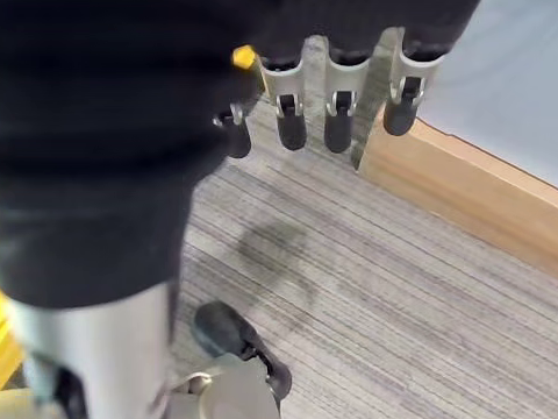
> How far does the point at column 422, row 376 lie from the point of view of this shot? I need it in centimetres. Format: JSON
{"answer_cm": 54.5}
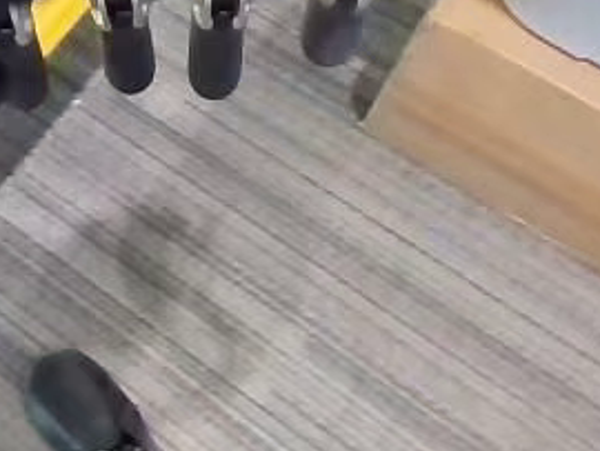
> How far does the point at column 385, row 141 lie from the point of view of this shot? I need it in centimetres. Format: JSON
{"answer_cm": 65.3}
